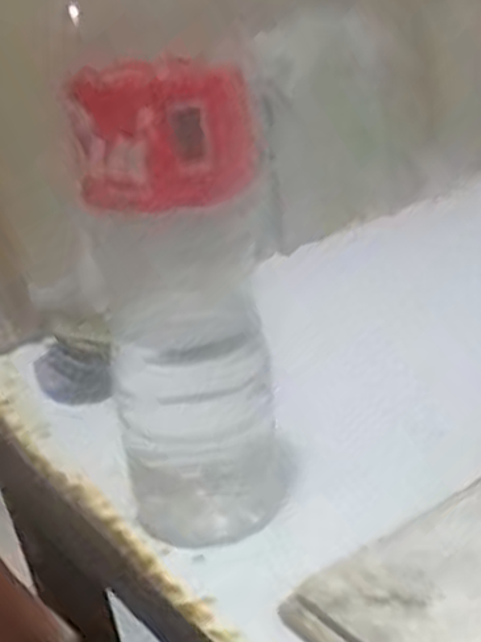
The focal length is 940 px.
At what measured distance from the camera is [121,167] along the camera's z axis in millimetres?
442

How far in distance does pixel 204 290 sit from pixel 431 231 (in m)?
0.177

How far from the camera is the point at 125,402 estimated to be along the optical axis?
497 mm

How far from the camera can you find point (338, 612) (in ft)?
1.412

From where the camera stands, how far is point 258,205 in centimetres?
49.6

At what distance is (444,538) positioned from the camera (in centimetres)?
47.4

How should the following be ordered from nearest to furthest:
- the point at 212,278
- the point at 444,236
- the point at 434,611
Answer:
the point at 434,611, the point at 212,278, the point at 444,236

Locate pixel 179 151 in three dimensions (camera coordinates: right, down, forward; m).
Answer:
(-0.026, -0.073, 0.437)

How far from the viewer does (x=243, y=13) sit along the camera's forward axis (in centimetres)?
45.5

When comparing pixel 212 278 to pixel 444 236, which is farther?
pixel 444 236

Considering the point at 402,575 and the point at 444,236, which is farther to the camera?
the point at 444,236

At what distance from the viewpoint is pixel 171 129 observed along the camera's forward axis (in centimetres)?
43.1

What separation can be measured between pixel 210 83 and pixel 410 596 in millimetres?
251

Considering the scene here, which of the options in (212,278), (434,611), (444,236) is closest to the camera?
(434,611)

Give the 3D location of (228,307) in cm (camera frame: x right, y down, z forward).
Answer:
(-0.6, -0.6, 51.4)

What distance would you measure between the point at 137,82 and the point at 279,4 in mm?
75

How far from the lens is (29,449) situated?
2.103ft

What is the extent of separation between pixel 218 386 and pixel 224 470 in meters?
0.063

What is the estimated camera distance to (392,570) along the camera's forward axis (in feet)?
1.477

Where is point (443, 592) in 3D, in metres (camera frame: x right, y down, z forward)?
(0.098, 0.130, 0.435)

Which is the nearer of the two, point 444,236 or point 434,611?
point 434,611

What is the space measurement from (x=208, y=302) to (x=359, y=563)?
0.531 feet
